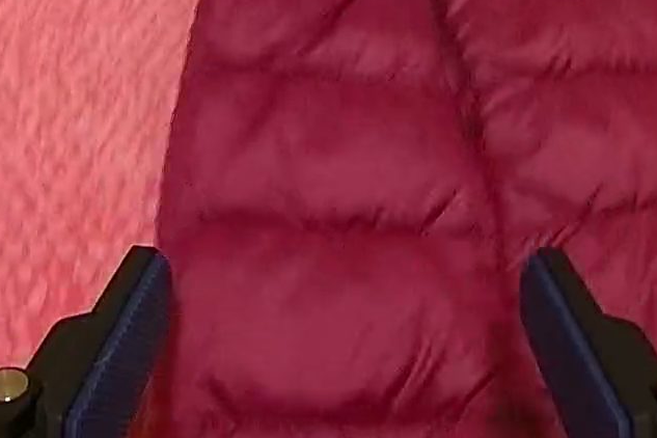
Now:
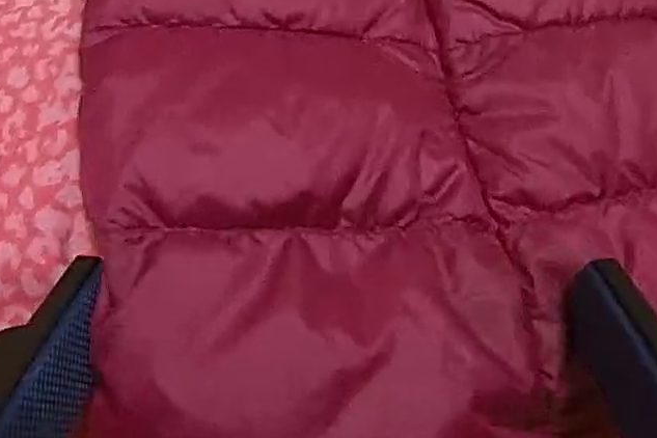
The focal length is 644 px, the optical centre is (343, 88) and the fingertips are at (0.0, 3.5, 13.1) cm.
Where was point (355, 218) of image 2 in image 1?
[400, 416]
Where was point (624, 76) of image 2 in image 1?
out of view
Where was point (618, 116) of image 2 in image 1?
out of view
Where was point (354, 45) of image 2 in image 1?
[414, 241]
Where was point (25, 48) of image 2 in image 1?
[103, 220]
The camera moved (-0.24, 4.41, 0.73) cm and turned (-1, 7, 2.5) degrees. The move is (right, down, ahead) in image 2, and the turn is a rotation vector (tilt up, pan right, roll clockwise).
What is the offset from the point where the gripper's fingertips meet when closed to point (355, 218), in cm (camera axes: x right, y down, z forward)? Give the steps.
Match in image 1: (400, 416)
Lens distortion: too large to triangulate
Depth by eye ≈ 12.1 cm
Right of the camera = (x - centre x) * depth / focal length = (355 - 343) * 12.1 / 644 = 0.2 cm
Down from the camera = (y - centre y) * depth / focal length = (218 - 88) * 12.1 / 644 = 2.4 cm
From the fingertips = (right, down, depth) - fingertips = (0.2, 2.4, 12.1) - (0.0, 3.5, 13.1) = (0.2, -1.1, -1.0) cm
Between the fingers? maybe
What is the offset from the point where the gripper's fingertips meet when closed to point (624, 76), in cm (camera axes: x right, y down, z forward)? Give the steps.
Match in image 1: out of view, so can't triangulate
Depth by eye ≈ 15.5 cm
Right of the camera ≈ 7.2 cm
Down from the camera ≈ -0.3 cm
From the fingertips = (right, down, depth) - fingertips = (7.2, -0.3, 15.5) - (0.0, 3.5, 13.1) = (7.2, -3.8, 2.4) cm
Between the fingers? no
